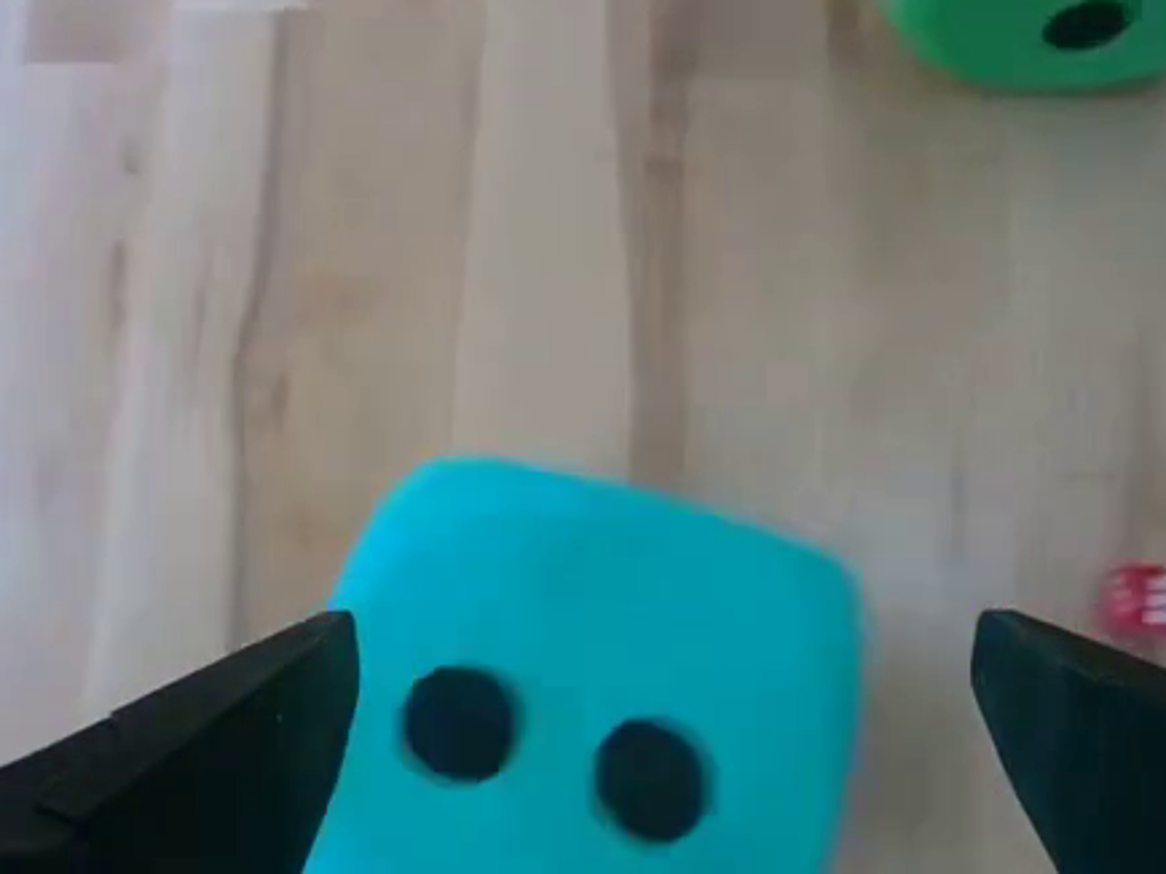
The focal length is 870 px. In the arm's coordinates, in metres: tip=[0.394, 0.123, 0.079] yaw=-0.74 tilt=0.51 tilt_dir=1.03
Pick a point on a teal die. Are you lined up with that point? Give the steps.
Teal die: at (599, 725)
Where the gripper would land: (674, 640)
Error right in the picture: about -0.011 m
Error up in the picture: about -0.012 m
Picture right, in the arm's axes = (cos(yaw), sin(yaw)) = (cos(-0.74), sin(-0.74)) = (0.738, -0.674)
Picture up, in the arm's axes = (-sin(yaw), cos(yaw)) = (0.674, 0.738)
Move = error right * picture right + error up * picture up = -0.011 * (0.738, -0.674) + (-0.012) * (0.674, 0.738) = (-0.016, -0.001) m
Goal = tip + move = (0.394, 0.123) + (-0.016, -0.001) = (0.378, 0.122) m
Distance to move = sqrt((-0.016)^2 + (-0.001)^2) = 0.016 m
Lined up (within 0.02 m)? 0.016 < 0.02, so yes
